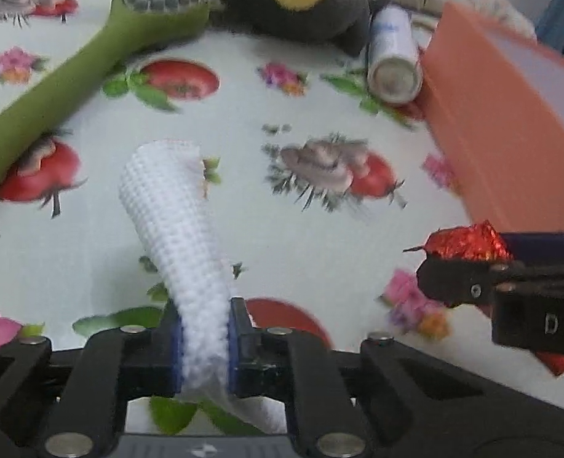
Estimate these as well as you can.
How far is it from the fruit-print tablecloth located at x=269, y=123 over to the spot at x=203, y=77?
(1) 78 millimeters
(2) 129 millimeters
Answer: 1
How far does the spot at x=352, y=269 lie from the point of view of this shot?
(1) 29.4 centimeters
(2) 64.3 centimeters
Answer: 1
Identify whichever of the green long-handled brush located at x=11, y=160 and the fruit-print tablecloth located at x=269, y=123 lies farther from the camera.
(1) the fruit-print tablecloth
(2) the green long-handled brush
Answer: 1
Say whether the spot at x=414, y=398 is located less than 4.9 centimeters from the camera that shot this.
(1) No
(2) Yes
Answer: 1
